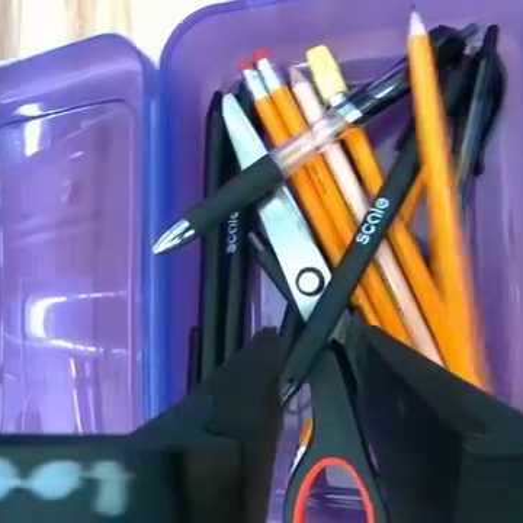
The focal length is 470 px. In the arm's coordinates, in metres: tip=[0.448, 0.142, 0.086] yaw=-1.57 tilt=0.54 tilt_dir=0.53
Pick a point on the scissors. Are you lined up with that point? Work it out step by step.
Scissors: pixel (295, 262)
Where the gripper would land: (366, 336)
Gap right in the image ~ -0.022 m
Gap up in the image ~ 0.027 m
Image right, in the arm's axes = (cos(yaw), sin(yaw)) = (cos(-1.57), sin(-1.57)) = (0.001, -1.000)
Image up, in the arm's axes = (-sin(yaw), cos(yaw)) = (1.000, 0.001)
Move = gap right * image right + gap up * image up = -0.022 * (0.001, -1.000) + 0.027 * (1.000, 0.001) = (0.027, 0.022) m
Target = tip + move = (0.448, 0.142) + (0.027, 0.022) = (0.475, 0.164) m
Length of the move = sqrt(0.027**2 + 0.022**2) = 0.035 m
Lined up (within 0.02 m)? 0.035 >= 0.02, so no
